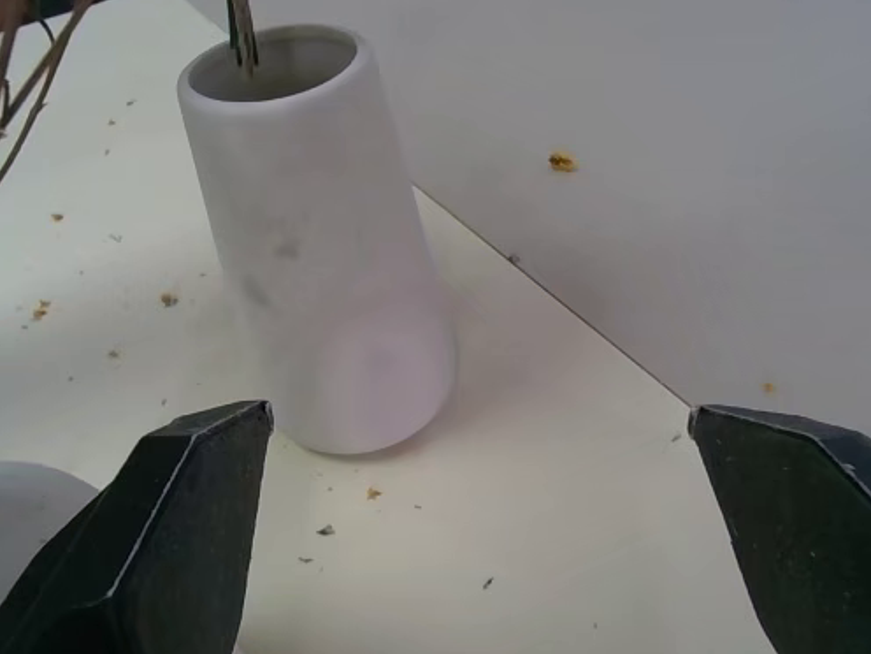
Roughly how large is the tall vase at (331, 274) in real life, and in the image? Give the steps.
True size: about 14.7 cm
Edges: (260, 34), (382, 447)
Apparent size = sqrt((382 - 260)^2 + (447 - 34)^2) = 431 px
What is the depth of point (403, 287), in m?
0.231
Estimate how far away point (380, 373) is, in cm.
24.4
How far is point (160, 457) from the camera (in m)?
0.073
